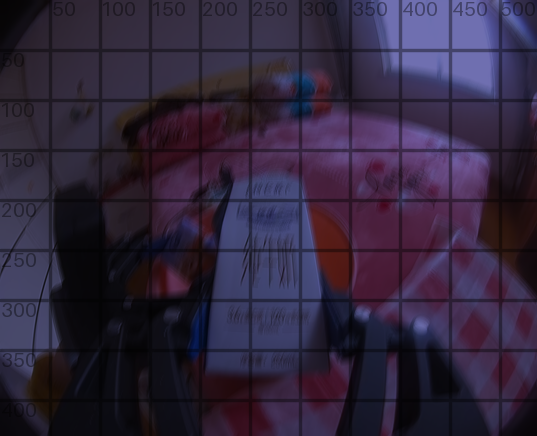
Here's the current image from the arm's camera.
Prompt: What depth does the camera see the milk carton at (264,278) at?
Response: 9.6 cm

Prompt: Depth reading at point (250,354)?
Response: 7.3 cm

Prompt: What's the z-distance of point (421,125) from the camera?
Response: 170.6 cm

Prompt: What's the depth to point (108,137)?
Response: 130.9 cm

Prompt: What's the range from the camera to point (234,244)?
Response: 10.8 cm

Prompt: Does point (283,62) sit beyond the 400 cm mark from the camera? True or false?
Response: false

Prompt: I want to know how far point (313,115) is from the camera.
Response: 161.8 cm

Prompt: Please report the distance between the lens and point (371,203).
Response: 57.6 cm

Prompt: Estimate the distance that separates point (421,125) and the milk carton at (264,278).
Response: 261.3 cm

